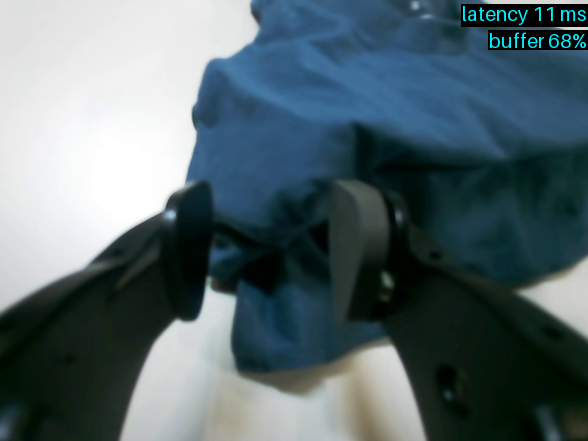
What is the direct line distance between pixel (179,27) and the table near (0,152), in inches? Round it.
5
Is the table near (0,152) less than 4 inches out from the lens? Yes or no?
no
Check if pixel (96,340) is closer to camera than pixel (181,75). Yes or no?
yes
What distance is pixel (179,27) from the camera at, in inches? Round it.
8
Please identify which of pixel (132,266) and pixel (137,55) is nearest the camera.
pixel (132,266)
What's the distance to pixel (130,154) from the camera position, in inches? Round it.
7
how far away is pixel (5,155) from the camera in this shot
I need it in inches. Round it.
6
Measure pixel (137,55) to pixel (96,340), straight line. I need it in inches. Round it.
8
